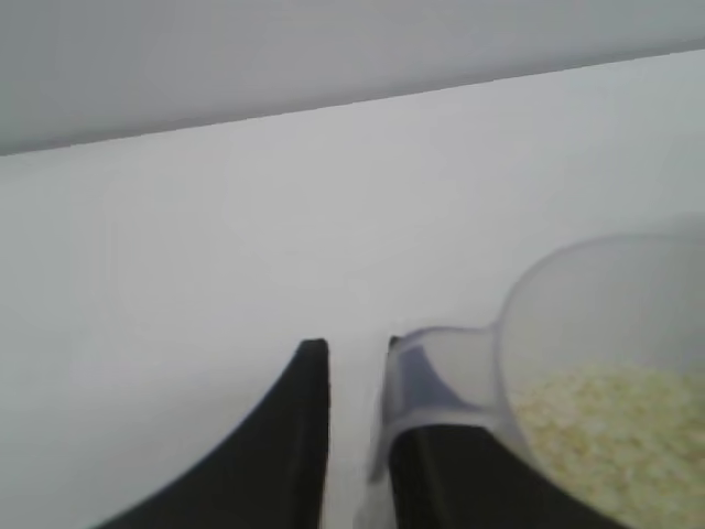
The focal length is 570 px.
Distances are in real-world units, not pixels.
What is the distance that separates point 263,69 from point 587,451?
0.253m

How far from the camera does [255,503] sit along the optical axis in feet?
0.211

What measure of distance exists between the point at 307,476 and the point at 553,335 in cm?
14.5

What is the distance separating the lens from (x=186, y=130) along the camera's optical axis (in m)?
0.326

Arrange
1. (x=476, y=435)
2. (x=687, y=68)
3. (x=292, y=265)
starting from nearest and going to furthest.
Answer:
(x=476, y=435) → (x=292, y=265) → (x=687, y=68)

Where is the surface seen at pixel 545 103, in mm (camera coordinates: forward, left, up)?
(334, -109, 86)

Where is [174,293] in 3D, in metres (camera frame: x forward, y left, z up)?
(0.226, 0.073, -0.017)

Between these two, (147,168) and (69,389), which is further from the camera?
(147,168)

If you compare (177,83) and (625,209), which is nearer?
(625,209)

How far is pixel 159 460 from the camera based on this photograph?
0.173m

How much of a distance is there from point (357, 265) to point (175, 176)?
116 mm

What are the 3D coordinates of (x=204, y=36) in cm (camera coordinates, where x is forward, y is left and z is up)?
(30.5, 8.3, 11.3)

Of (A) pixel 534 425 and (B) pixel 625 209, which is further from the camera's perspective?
(B) pixel 625 209

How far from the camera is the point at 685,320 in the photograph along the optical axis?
20.4 cm

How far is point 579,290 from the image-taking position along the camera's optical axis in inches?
8.58

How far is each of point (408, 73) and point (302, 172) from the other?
104 millimetres

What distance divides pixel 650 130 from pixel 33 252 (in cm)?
30.8

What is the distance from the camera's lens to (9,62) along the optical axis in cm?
29.2

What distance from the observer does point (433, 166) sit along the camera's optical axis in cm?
28.7

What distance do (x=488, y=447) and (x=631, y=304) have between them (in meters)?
0.156

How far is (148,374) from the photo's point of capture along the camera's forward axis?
0.197 meters

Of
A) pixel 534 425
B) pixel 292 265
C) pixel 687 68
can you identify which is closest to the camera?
pixel 534 425

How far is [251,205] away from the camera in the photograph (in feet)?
0.879
